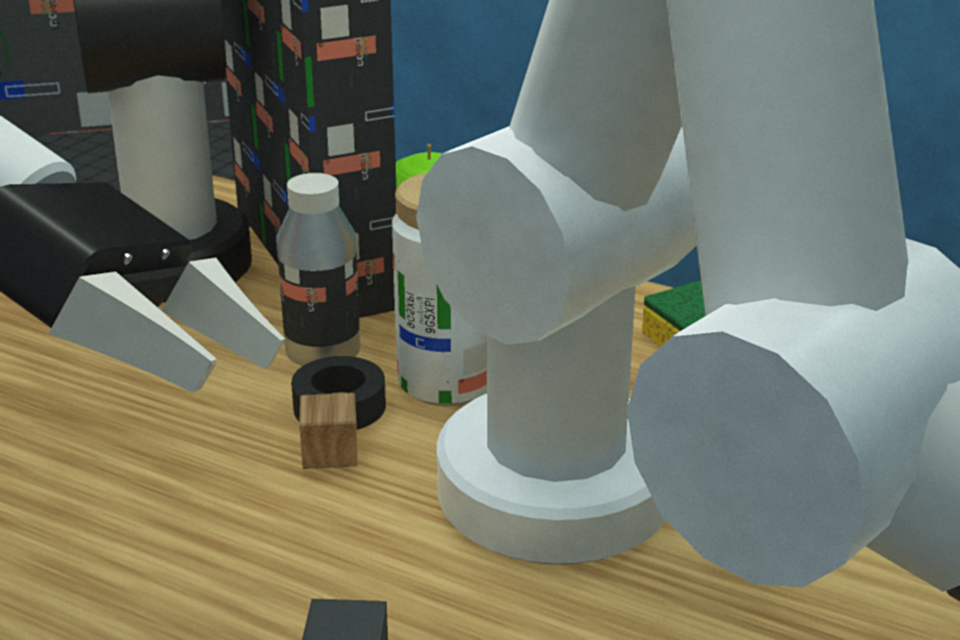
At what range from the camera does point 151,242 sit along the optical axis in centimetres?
61.8

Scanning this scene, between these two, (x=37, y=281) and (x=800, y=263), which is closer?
(x=800, y=263)

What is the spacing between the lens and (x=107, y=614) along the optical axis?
689mm

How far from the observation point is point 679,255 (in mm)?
702

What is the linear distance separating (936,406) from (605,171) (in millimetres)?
198

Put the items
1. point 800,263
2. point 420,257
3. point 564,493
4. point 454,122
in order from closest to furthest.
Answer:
point 800,263, point 564,493, point 420,257, point 454,122

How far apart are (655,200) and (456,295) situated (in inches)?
4.13

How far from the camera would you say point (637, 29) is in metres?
0.582

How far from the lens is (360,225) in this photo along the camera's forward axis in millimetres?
910

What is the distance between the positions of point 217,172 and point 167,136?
2.167m

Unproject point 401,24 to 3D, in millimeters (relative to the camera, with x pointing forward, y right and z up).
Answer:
(1389, -76, 286)

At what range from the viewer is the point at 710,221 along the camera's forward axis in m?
0.514

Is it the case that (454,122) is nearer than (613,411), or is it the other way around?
(613,411)

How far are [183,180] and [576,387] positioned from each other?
0.366 meters

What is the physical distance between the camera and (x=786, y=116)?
493 millimetres

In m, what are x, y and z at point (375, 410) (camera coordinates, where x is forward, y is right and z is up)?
(0.831, -0.061, -0.052)

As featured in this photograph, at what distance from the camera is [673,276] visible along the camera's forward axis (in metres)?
1.362
